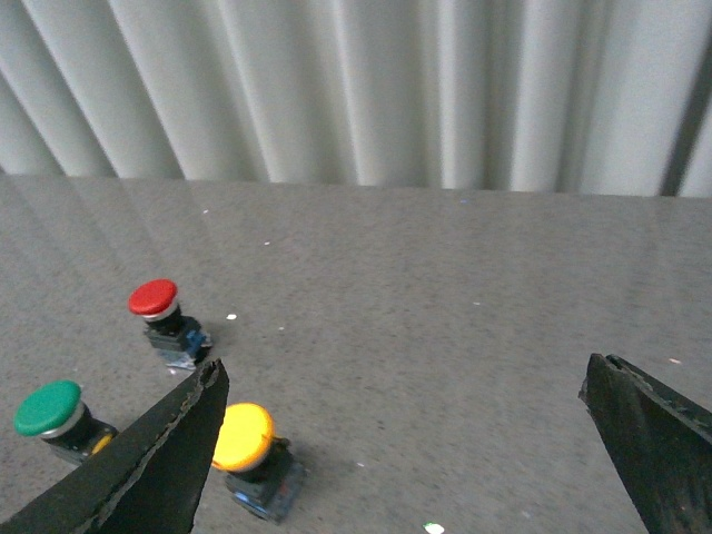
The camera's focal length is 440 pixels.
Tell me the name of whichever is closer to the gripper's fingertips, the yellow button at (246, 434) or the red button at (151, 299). yellow button
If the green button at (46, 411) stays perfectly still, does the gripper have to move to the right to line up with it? no
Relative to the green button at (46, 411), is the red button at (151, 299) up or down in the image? up
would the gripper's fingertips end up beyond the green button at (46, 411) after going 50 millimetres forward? no
